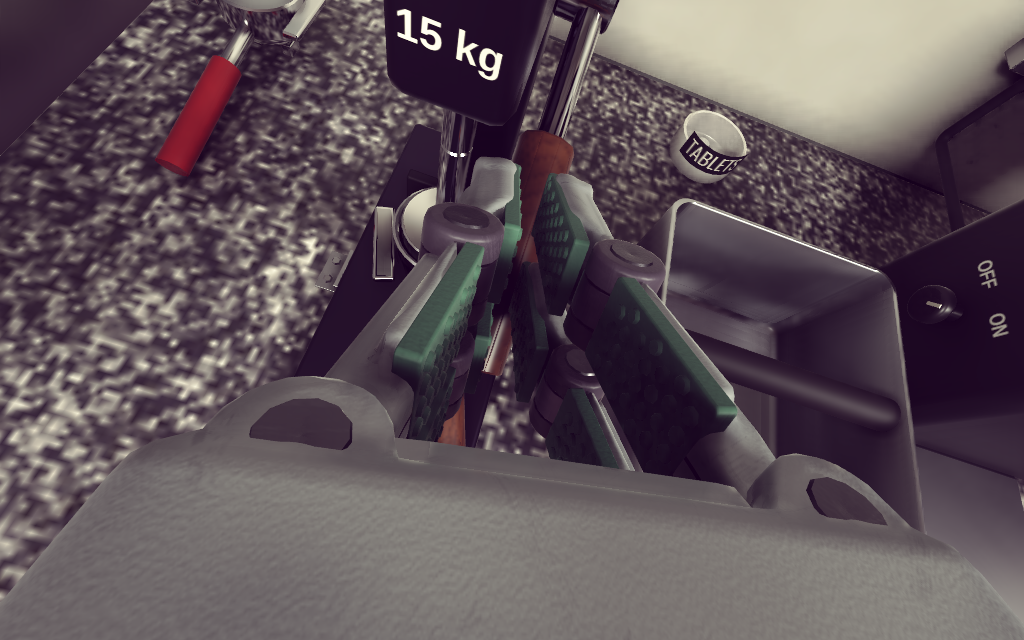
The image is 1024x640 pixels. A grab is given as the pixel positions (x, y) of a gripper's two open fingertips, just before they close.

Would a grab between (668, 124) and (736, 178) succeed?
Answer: Yes

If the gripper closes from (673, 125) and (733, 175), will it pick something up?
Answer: Yes

